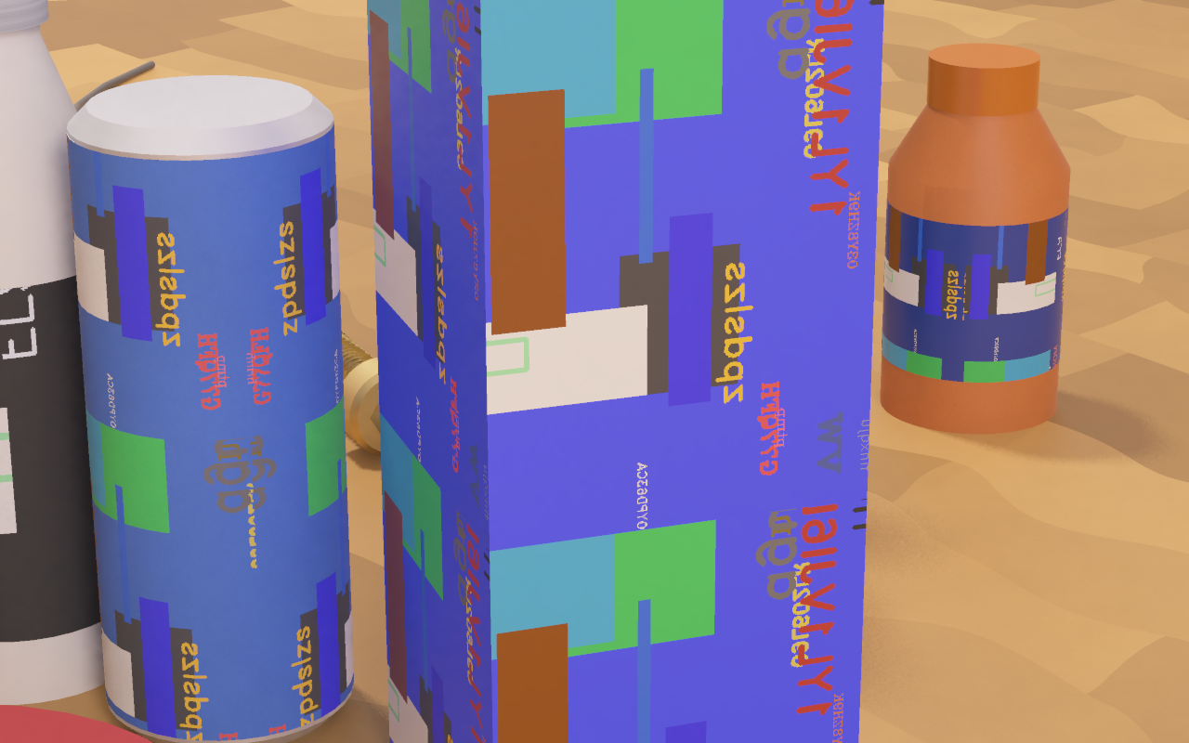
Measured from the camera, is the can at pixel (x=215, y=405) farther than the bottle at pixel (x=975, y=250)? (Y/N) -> N
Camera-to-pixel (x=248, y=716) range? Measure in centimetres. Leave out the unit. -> 55.7
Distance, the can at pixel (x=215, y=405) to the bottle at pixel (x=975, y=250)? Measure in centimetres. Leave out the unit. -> 26.0
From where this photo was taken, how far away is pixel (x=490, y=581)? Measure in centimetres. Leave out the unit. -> 46.7
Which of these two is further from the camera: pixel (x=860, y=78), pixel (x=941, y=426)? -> pixel (x=941, y=426)
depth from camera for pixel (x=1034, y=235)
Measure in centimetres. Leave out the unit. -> 72.2
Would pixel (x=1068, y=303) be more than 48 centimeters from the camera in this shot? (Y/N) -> Y
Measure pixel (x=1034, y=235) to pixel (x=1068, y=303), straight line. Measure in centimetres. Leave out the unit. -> 12.8
